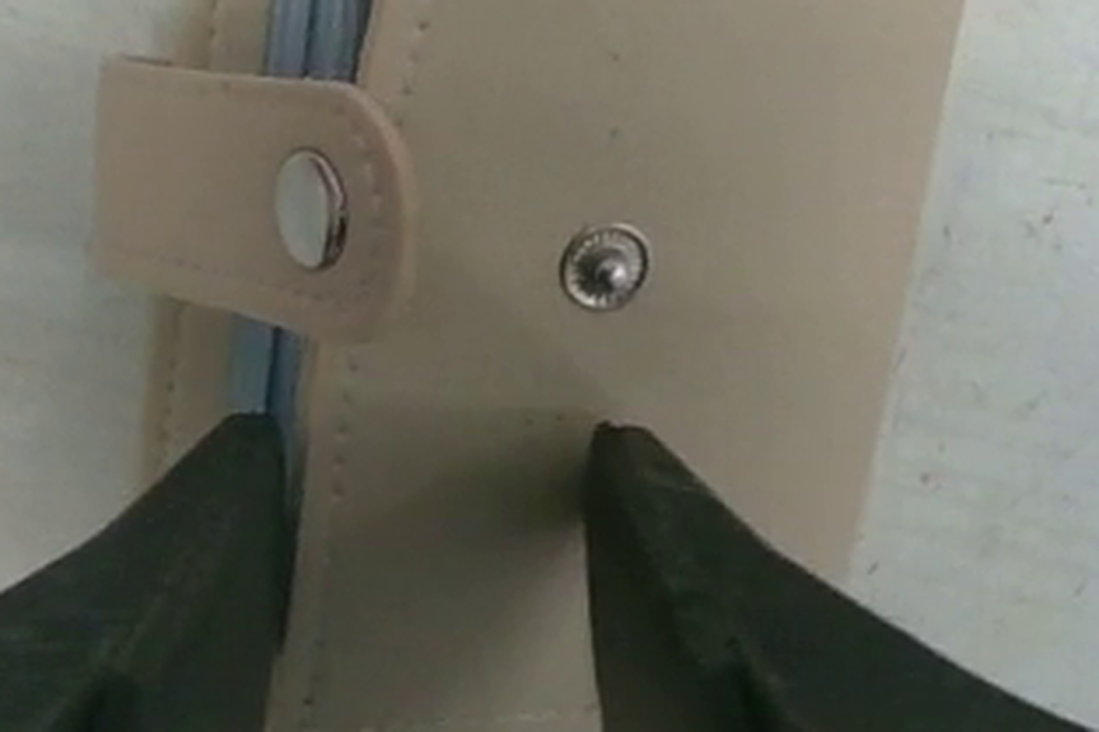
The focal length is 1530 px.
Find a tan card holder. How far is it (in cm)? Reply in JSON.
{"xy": [610, 187], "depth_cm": 13.7}
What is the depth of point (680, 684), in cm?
9.1
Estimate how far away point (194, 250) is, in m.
0.13
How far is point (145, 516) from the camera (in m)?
0.11
